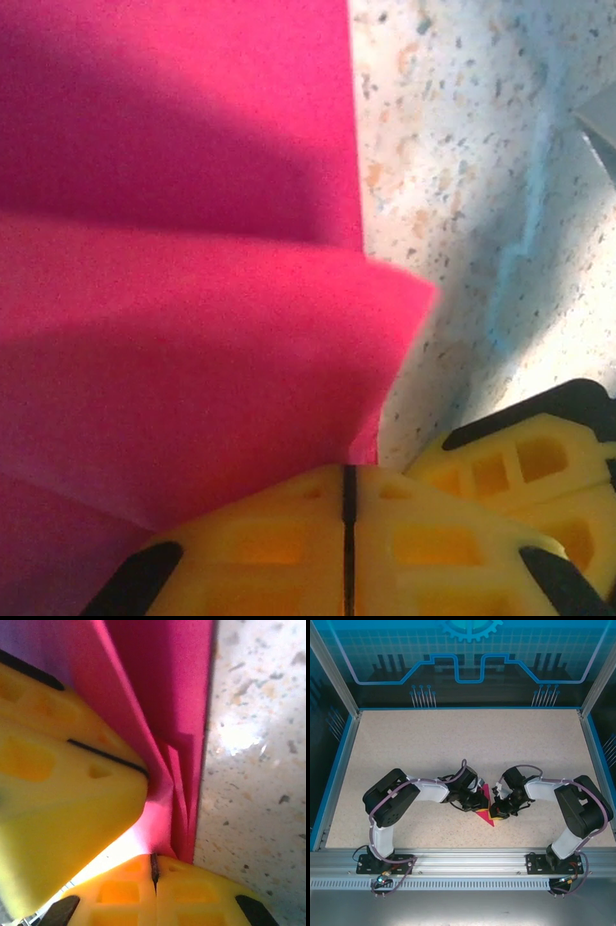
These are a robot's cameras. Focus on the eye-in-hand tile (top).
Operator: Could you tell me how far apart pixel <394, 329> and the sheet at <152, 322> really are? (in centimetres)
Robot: About 4.6 cm apart.
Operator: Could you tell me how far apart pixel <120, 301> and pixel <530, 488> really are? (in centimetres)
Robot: About 8.4 cm apart.
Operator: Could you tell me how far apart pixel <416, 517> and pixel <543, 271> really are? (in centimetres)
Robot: About 9.9 cm apart.
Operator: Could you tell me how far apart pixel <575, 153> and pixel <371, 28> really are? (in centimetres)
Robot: About 8.8 cm apart.
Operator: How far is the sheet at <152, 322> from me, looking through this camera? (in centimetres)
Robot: It's roughly 5.8 cm from the lens.
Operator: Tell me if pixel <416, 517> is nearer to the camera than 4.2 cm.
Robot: No
